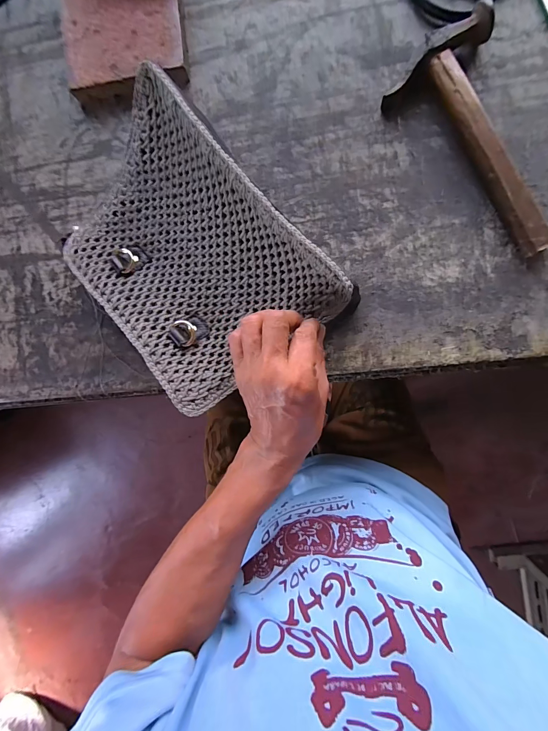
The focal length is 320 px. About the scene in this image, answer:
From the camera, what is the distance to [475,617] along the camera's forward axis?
255 millimetres

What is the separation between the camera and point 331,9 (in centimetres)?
35.6

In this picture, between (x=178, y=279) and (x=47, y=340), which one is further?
(x=47, y=340)

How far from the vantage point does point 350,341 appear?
35.7 cm

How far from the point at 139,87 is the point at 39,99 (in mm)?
219

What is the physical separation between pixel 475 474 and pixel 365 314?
1079 mm

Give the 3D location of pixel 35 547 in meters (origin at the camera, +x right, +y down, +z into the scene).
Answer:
(-1.049, 0.797, 1.423)

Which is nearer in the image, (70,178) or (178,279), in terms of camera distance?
(178,279)

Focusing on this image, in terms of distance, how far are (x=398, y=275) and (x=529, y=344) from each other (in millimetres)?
151

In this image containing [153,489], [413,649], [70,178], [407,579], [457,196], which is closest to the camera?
[413,649]

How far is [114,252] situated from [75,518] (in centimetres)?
142.5

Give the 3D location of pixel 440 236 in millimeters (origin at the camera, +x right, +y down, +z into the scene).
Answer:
(177, -137, 345)

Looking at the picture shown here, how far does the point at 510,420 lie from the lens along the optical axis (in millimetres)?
1089

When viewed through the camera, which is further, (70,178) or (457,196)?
(70,178)

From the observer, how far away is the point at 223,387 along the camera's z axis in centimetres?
31.3

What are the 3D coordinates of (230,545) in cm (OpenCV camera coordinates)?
(-3.7, 15.3, 27.6)

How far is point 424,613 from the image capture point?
25.3cm

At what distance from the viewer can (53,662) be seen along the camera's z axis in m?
1.400

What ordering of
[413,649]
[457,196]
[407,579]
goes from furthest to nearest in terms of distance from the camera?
1. [457,196]
2. [407,579]
3. [413,649]

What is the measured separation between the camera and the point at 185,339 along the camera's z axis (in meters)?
0.312

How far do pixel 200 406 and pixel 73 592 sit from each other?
1660 mm

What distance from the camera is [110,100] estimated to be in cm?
38.9

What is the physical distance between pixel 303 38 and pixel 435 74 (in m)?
0.150
